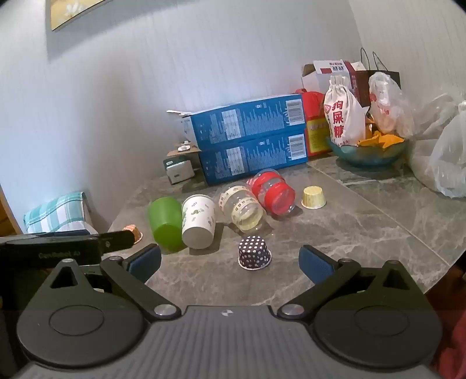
- How wide does the hand have to open to take the navy polka-dot baking cup at pixel 254,252? Give it in mm. Digits only.
= 47
- So how far away from us is the red-lidded jar at pixel 273,191 in this picture? Give it in mm. Digits only.
= 374
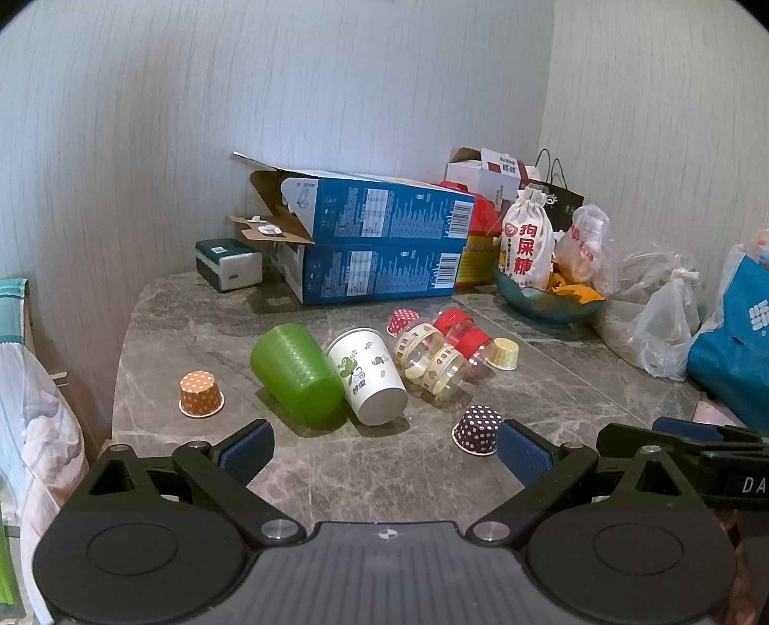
- How wide does the hand have to open to take the white paper cup at pixel 368,382? Give it in mm. Digits only.
= 52
- So how far away from us is the grey marble table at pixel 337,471 in this picture? Give it in mm. Digits only.
= 282
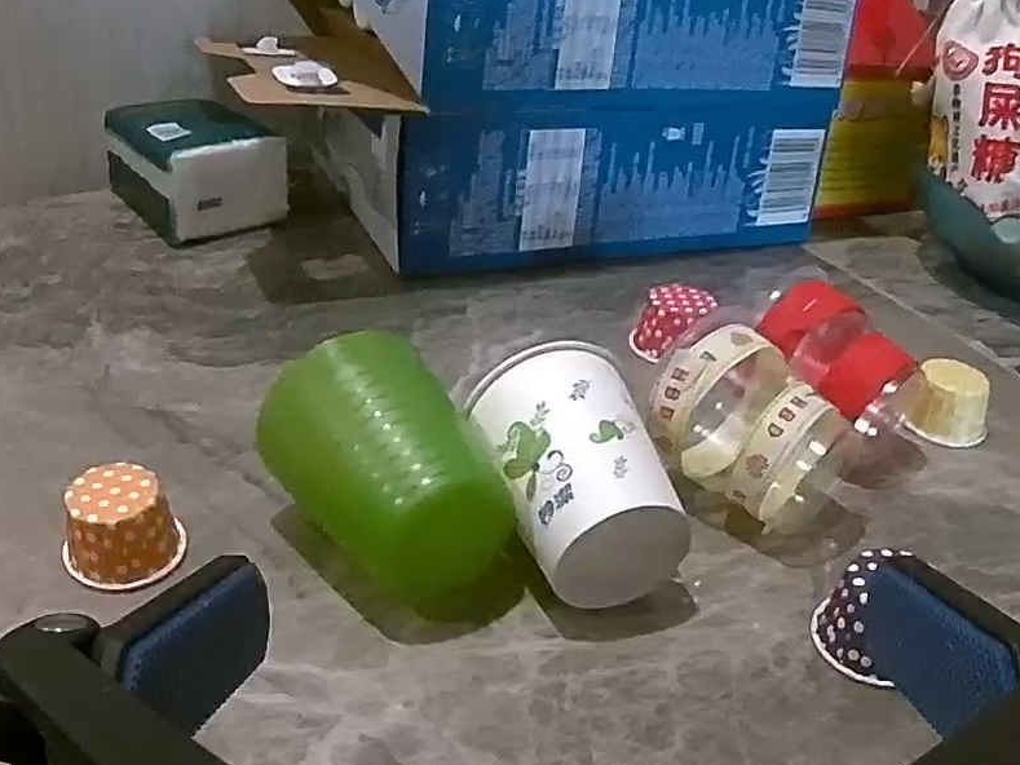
- How wide does the hand have to open to take the white cup at pixel 586,477? Give it in mm. Digits only.
= 51
- So how far away from us is the green cup at pixel 379,463 in this picture? Give it in mm. Digits only.
= 306
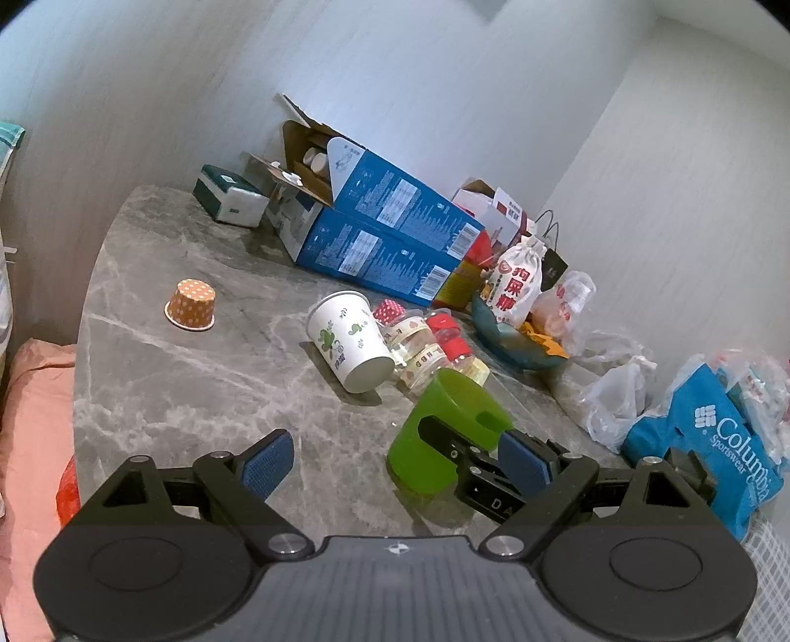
- So how far away from us is the white paper cup at pixel 351,341 in this picture? Give it in mm. Digits only.
= 319
